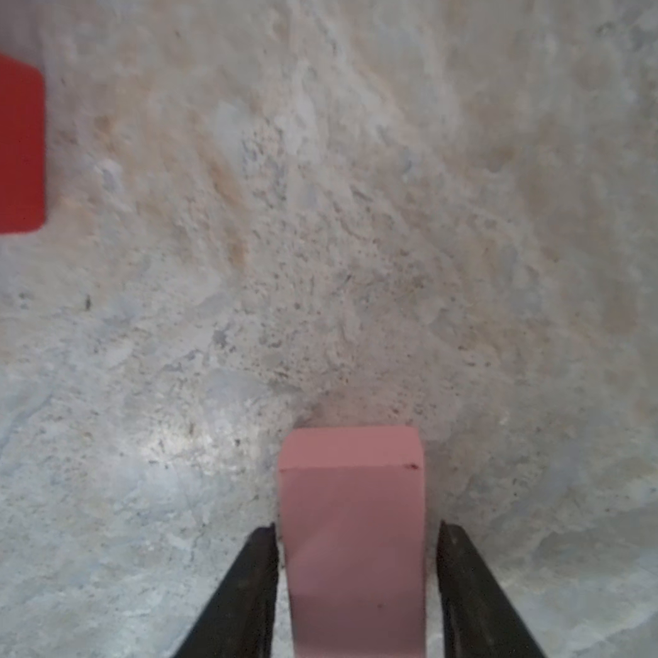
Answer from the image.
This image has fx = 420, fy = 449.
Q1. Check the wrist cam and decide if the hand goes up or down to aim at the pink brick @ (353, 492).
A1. Up

